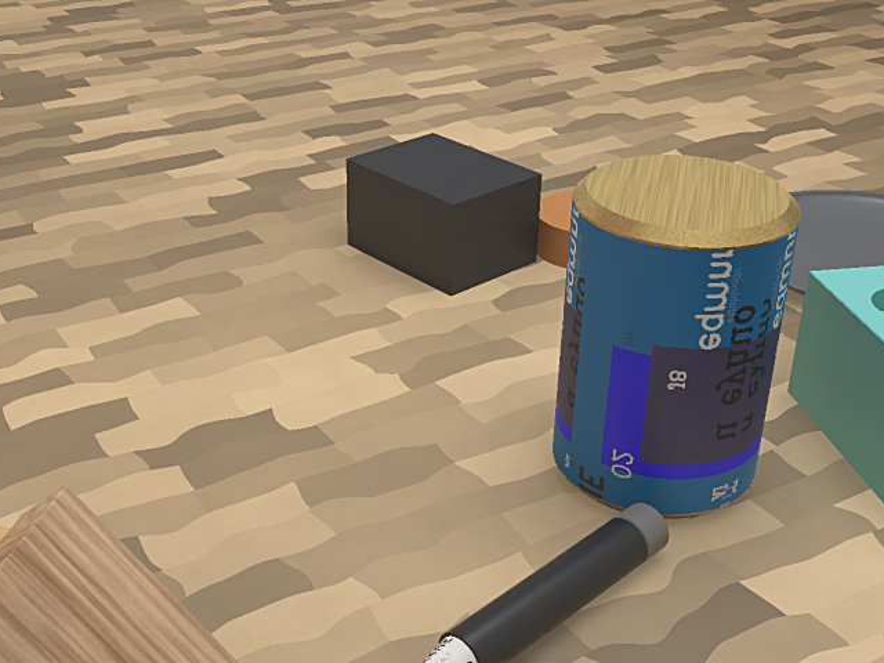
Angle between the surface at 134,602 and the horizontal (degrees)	49
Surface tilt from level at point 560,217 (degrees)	0
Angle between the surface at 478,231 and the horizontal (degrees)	90
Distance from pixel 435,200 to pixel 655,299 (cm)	19.6
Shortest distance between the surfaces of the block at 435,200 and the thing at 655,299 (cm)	11.7
